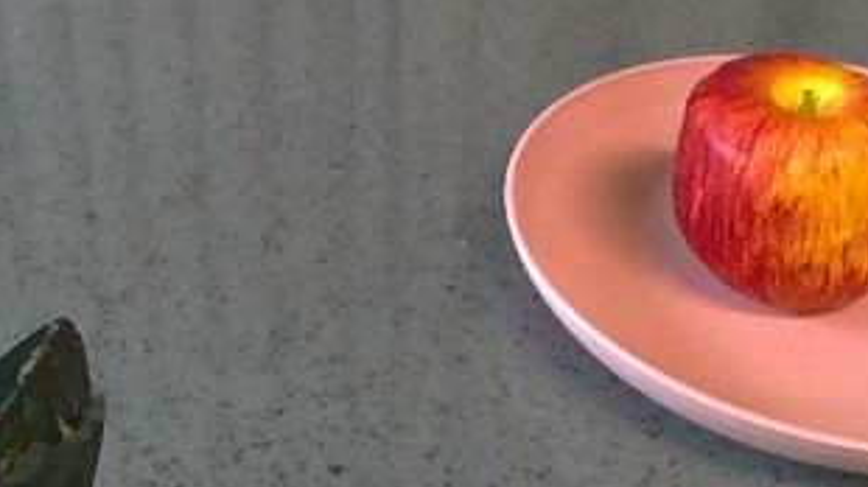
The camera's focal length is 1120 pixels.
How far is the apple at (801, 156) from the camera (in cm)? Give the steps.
Physical size ≈ 7.2 cm
Edge pixels: (764, 304), (825, 62)
Size in the image = √((825 − 764)² + (304 − 62)²) = 250 px
Depth = focal length × physical size / size in the image = 1120 × 7.2 / 250 = 32.3 cm
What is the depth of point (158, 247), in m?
0.361
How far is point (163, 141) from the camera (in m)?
0.418
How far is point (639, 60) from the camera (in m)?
0.483
